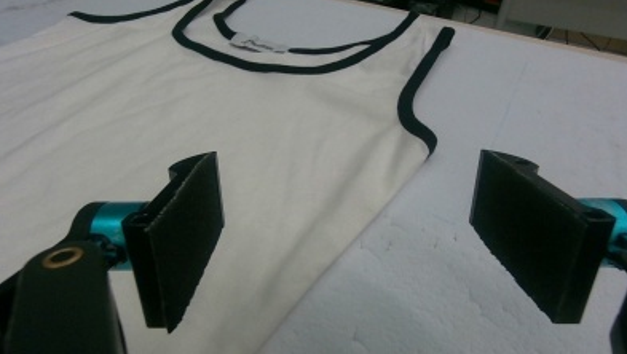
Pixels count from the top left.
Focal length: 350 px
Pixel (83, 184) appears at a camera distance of 17.1 cm.
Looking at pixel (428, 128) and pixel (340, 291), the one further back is pixel (428, 128).
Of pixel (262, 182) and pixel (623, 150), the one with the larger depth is pixel (623, 150).
